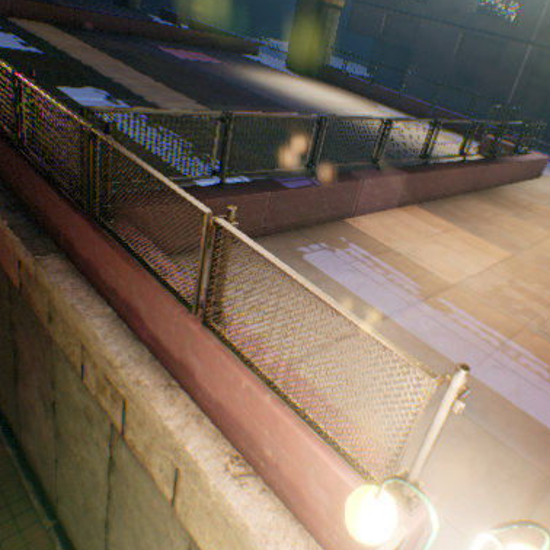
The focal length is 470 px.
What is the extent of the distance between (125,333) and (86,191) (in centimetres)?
189

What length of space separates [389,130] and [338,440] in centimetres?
867

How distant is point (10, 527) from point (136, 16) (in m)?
40.8

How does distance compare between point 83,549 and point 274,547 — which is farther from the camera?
point 83,549

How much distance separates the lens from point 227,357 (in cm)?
461

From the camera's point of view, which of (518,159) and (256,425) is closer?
(256,425)

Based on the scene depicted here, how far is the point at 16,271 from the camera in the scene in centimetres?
861

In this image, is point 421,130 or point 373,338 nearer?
point 373,338

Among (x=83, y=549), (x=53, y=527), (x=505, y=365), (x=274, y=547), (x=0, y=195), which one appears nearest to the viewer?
(x=274, y=547)

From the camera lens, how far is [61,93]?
48.8ft

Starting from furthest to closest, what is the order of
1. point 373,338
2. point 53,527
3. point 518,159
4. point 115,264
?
point 518,159, point 53,527, point 115,264, point 373,338

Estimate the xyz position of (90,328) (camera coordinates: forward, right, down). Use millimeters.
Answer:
(6024, -2158, 613)

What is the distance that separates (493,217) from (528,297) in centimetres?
468

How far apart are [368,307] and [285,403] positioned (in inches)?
149

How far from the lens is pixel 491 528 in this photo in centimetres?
200

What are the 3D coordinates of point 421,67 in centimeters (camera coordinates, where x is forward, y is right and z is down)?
(3568, 1199, -1693)

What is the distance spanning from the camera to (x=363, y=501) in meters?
2.49

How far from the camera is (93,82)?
1699cm

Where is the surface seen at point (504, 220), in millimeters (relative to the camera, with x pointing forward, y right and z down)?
(12746, 6730, -1609)

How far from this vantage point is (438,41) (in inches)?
1342

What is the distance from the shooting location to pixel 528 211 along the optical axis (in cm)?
1401

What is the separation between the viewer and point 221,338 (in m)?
4.68

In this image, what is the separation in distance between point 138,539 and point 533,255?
10.0 metres
